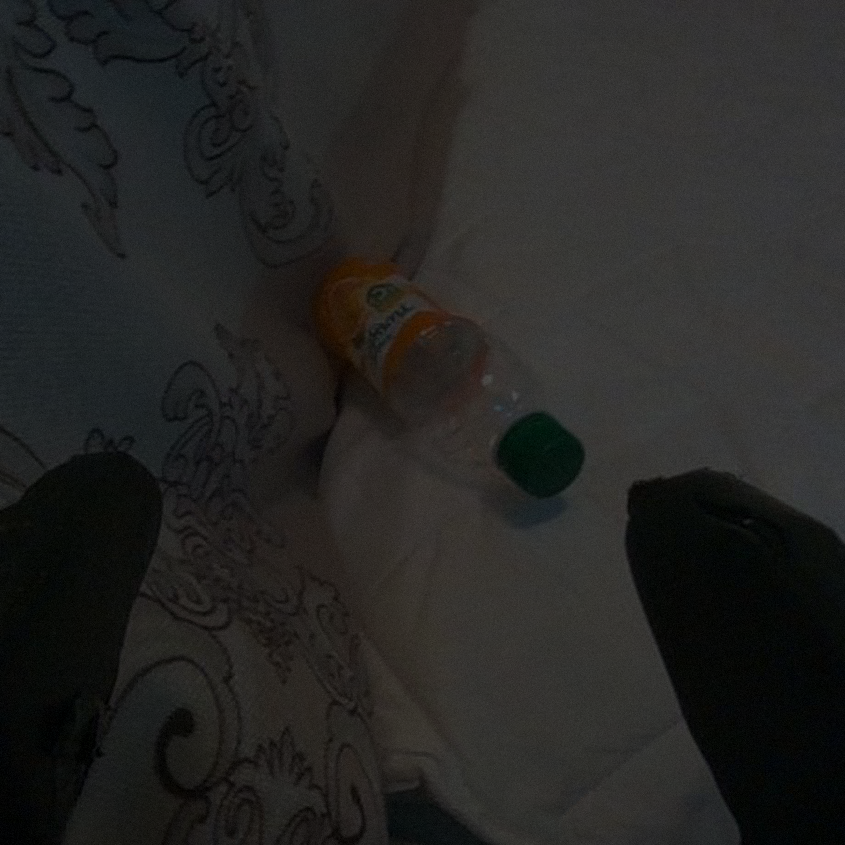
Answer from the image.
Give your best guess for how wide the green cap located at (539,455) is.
Roughly 3.2 centimetres
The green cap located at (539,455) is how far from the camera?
Roughly 28.6 centimetres
